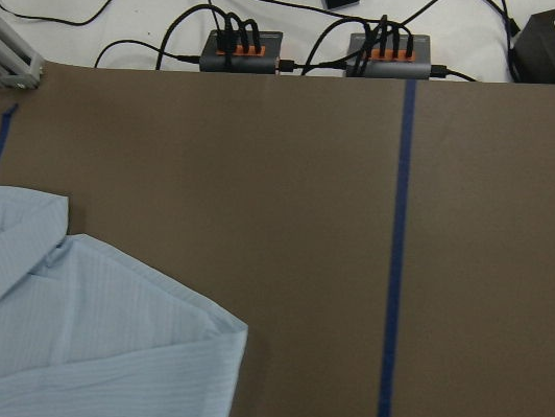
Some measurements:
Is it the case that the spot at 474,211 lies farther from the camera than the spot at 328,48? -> no
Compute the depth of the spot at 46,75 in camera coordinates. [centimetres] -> 50 cm
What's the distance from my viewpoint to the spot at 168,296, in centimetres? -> 43 cm
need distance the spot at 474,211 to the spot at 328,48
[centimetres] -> 28 cm
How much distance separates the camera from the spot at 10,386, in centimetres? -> 42 cm
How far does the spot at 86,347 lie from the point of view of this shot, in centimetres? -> 42 cm
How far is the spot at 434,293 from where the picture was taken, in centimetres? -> 40 cm
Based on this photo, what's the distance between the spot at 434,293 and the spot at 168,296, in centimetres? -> 23 cm
